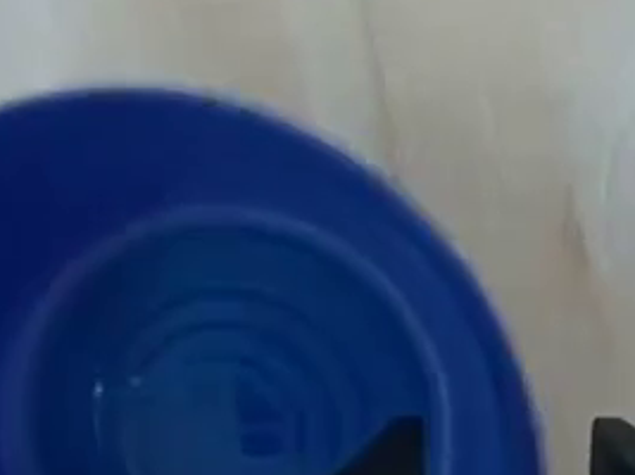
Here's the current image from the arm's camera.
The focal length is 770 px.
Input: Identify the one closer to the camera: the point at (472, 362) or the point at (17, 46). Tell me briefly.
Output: The point at (472, 362), by the look of it.
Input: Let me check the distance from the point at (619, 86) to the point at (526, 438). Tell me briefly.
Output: About 2.7 in.
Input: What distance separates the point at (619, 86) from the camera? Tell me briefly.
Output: 5.5 in, roughly.
